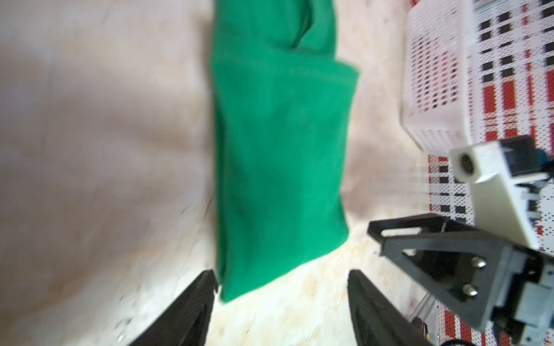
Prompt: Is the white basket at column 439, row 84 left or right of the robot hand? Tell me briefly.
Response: Confirmed: right.

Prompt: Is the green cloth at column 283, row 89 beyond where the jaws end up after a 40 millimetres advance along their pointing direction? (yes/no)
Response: Yes

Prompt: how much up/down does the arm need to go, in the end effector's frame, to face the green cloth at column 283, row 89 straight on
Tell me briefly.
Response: Move 74 millimetres up.

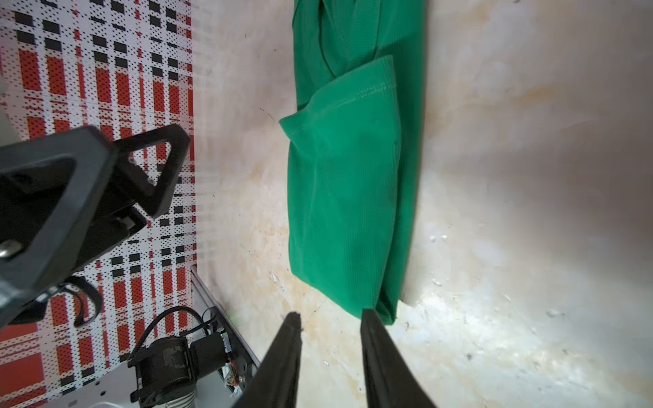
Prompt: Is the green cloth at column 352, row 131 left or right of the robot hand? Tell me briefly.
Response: Confirmed: right.

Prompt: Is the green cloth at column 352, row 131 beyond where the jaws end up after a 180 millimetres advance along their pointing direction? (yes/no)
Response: No

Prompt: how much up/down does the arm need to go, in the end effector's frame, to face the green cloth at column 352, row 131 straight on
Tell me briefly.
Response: Move 55 millimetres up.

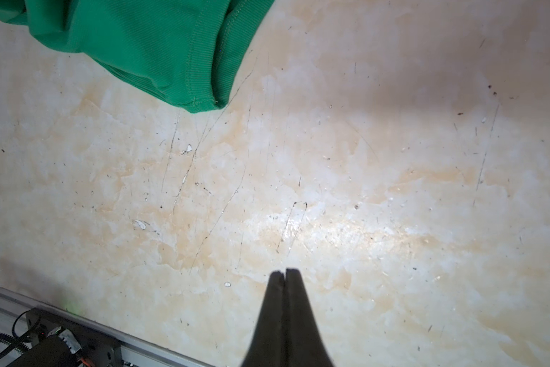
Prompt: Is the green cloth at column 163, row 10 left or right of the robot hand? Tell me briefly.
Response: Confirmed: left.

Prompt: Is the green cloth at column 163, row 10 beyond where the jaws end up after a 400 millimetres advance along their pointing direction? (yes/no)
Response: No

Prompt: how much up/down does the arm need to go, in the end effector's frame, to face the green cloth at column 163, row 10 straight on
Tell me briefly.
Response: Move 98 millimetres up.

